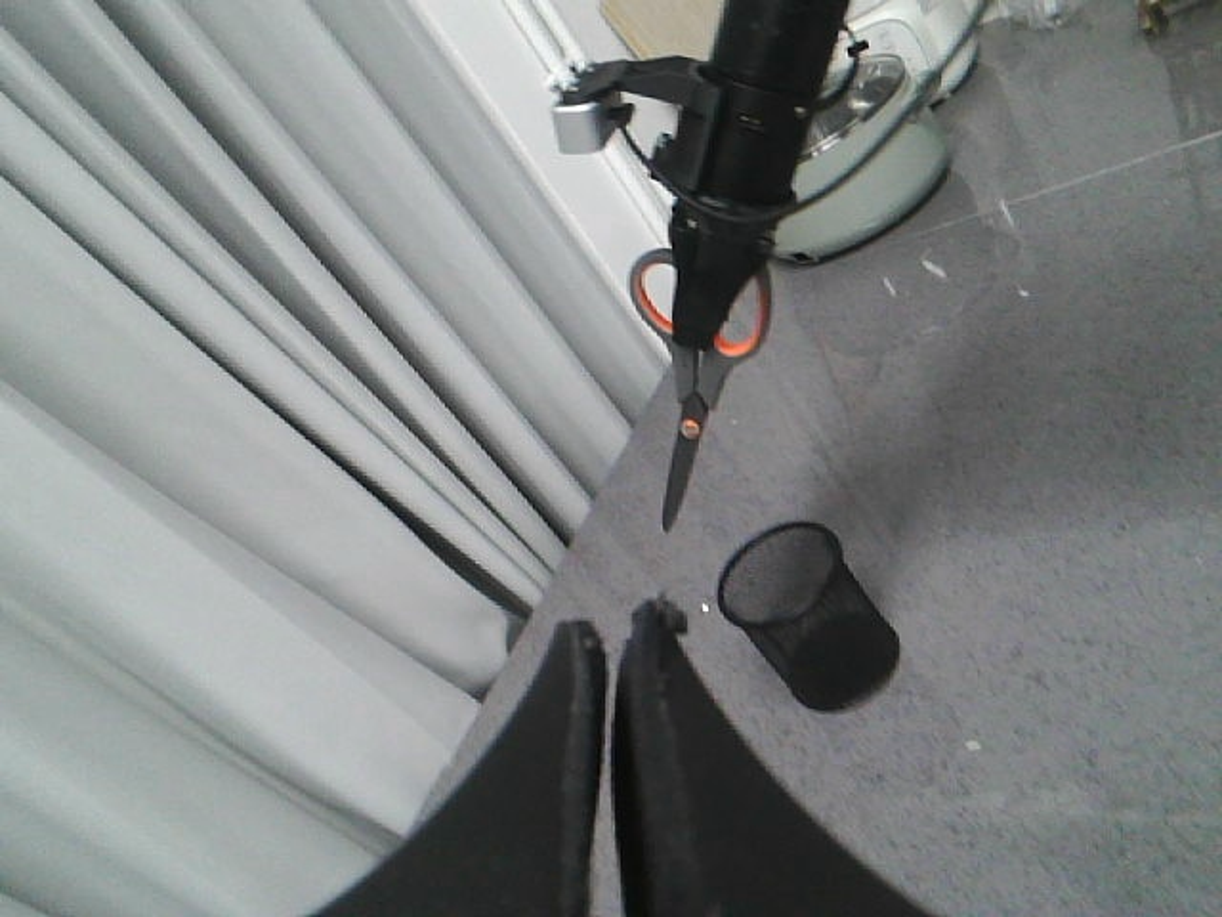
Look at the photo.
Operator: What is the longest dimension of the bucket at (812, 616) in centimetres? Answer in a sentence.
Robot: I make the bucket at (812, 616) about 12.5 cm.
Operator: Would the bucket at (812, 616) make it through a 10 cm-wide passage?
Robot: Yes.
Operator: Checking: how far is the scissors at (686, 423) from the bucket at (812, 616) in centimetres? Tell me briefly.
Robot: Looks like 14.3 cm.
